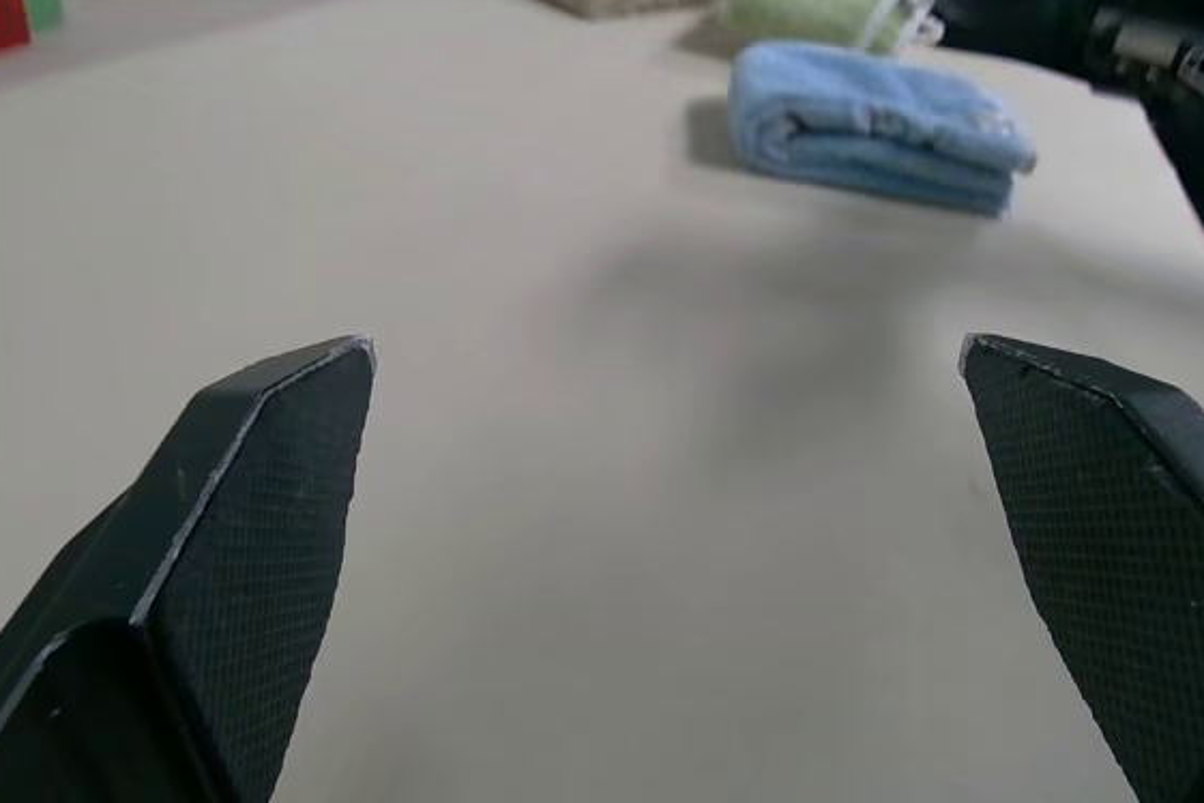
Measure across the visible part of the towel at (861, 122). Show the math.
Physical size ≈ 15.5 cm
Edges: (730, 98), (1036, 154)
Apparent size = √((1036 - 730)² + (154 - 98)²) = 311 px
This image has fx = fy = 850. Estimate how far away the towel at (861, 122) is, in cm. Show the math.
Distance = focal length × physical size / apparent size = 850 × 15.5 / 311 = 42.4 cm
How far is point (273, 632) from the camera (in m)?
0.071
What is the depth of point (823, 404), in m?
0.264
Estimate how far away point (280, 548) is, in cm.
7.4
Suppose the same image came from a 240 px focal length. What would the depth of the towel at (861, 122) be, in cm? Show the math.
Distance = focal length × physical size / apparent size = 240 × 15.5 / 311 = 12.0 cm
